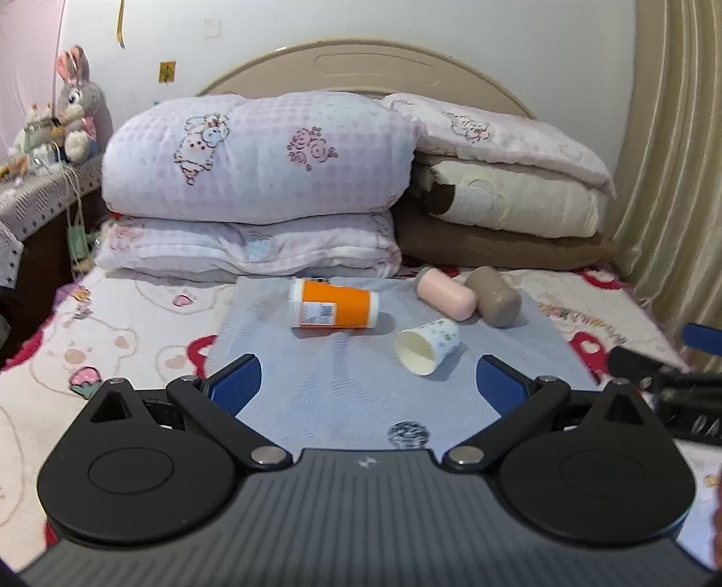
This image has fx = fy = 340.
### is the pale blue-grey woven cloth at (x=343, y=389) closer than 0.2 metres to the camera
Return a boolean.
false

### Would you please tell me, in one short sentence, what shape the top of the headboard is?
The top of the headboard is a curved arch.

### Report the depth value at the pale pink capsule-shaped container at (x=446, y=294). In metres, please. Digits only.
0.567

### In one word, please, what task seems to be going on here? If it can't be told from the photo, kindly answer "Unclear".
Unclear

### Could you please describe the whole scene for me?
A pale blue cloth is spread on a bed with a cartoon-printed sheet, and an orange container, a white cup-like object and two smooth capsule-like objects lie on it. Folded bedding is stacked behind them against a headboard, with soft toys to the left and a curtain to the right. Dark gripper parts with blue pads fill the bottom of the view.

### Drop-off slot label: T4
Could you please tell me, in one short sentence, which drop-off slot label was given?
The drop-off slot label is T4.

